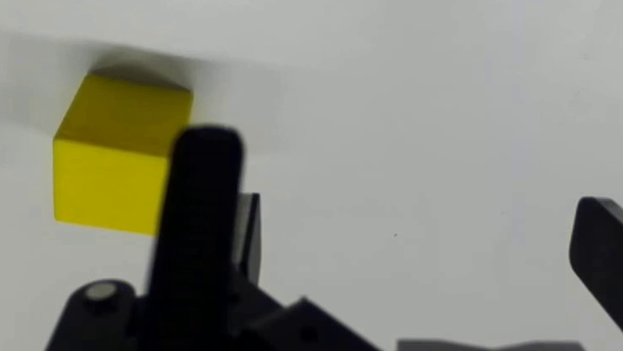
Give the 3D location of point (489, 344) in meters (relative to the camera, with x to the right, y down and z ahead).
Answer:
(0.129, 0.122, 0.427)

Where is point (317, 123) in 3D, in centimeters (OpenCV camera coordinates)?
(0.3, -2.6, 28.6)

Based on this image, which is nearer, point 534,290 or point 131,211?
point 131,211

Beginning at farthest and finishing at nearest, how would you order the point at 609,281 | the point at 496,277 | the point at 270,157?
the point at 496,277 → the point at 270,157 → the point at 609,281

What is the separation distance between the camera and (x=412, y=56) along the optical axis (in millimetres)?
262

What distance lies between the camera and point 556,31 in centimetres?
25.5

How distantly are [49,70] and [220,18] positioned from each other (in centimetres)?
8.5

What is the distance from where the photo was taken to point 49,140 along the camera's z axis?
28.9cm

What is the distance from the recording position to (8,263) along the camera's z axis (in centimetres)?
35.4

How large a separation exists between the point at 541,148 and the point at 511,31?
0.248 ft

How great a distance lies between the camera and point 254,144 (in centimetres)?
29.4

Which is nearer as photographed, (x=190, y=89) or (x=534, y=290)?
(x=190, y=89)

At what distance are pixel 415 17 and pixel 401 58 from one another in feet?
0.070

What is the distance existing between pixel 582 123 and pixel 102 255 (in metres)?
0.280

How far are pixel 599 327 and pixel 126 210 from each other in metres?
0.342

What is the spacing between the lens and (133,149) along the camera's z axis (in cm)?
23.2

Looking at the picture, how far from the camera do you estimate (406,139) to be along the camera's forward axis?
0.295 metres

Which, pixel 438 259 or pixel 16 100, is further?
pixel 438 259

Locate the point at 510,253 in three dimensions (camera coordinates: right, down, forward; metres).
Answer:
(0.122, 0.047, 0.360)

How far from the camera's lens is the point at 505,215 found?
33.6 centimetres

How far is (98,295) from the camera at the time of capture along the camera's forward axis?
0.103m

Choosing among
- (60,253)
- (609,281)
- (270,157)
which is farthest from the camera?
(60,253)

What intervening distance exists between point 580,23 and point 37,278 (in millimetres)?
340
